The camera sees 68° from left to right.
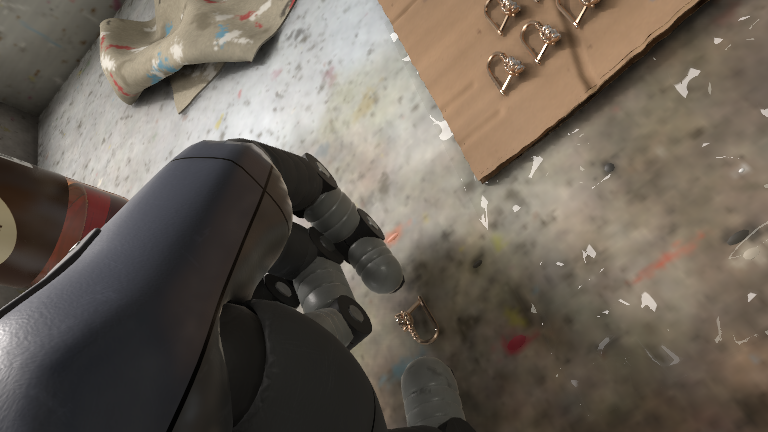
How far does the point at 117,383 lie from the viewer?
2.91 inches

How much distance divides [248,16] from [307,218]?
0.186m

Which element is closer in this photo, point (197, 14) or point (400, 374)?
point (400, 374)

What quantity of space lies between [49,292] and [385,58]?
187 millimetres

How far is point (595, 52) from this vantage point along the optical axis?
0.591ft

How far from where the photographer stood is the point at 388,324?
20.2cm

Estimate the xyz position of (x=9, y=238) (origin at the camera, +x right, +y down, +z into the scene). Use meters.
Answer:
(-0.185, 0.011, 0.281)

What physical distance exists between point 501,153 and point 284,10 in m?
0.176

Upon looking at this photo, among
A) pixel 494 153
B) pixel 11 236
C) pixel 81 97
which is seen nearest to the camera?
pixel 494 153

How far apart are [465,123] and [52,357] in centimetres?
15.8

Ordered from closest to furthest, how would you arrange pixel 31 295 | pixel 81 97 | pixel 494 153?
pixel 31 295 → pixel 494 153 → pixel 81 97

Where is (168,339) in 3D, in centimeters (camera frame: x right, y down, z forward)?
(-3.1, 1.8, 8.2)

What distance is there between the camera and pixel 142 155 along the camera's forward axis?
0.364m

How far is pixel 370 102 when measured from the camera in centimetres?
24.4

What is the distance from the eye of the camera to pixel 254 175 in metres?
0.128

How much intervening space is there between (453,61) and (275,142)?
4.06 inches

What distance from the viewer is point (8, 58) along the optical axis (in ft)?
1.558

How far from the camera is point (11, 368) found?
7.1cm

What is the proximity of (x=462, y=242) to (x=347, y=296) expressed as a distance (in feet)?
0.147

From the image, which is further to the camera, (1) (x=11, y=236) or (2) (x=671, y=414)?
(1) (x=11, y=236)

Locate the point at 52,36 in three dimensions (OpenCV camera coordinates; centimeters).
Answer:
(-27.6, -15.0, 47.5)

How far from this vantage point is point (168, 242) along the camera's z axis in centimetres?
9.8

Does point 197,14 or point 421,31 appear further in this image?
point 197,14
